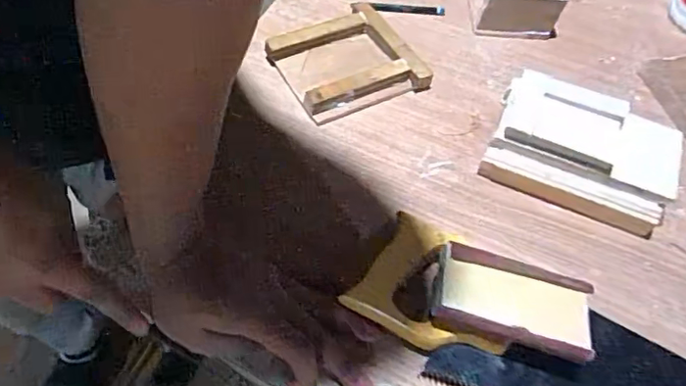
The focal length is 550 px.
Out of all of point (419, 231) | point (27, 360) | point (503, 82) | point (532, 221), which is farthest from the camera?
point (27, 360)

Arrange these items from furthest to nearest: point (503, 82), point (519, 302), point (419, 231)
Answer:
point (503, 82)
point (419, 231)
point (519, 302)

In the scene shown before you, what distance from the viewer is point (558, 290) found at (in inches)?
16.24

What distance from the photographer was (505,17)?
644 millimetres

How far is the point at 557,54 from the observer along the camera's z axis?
62.9cm

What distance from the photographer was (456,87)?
0.569m

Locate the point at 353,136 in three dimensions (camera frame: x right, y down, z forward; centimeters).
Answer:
(0.7, -5.4, 52.5)

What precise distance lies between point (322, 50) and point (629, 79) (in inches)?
11.99

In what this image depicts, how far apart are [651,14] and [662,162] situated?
25.5cm

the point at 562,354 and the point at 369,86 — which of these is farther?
the point at 369,86

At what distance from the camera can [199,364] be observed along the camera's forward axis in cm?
105.2

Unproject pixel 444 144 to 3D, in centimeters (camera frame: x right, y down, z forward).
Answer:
(9.0, -4.6, 53.0)

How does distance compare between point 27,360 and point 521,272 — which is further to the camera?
point 27,360

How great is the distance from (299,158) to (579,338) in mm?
251

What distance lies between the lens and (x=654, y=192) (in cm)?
48.4

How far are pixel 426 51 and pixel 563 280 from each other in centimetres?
27.8

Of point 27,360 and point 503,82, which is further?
point 27,360

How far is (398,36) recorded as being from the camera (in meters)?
0.579

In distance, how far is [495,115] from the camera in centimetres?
55.7

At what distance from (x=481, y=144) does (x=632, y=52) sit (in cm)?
21.5

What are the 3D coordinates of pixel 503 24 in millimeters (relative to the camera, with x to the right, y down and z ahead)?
(175, -190, 646)

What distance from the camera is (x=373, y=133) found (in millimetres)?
529

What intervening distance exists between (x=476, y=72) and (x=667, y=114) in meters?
0.172
